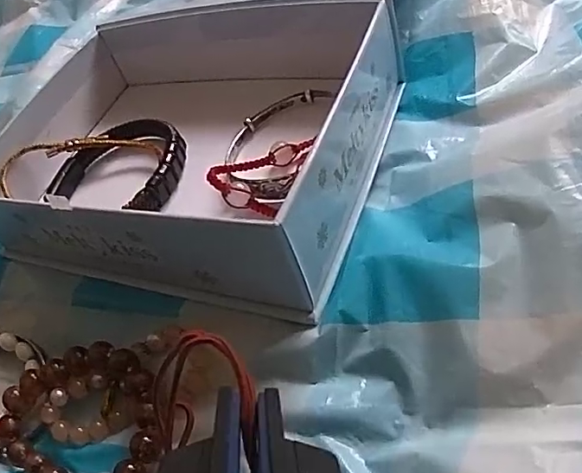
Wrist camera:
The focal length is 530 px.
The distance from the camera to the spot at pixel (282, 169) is 23cm.
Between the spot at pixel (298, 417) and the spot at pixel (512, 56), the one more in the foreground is the spot at pixel (298, 417).
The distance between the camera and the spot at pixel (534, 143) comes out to 18cm.
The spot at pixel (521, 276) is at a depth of 15cm.
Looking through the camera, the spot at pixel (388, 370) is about 16cm away.
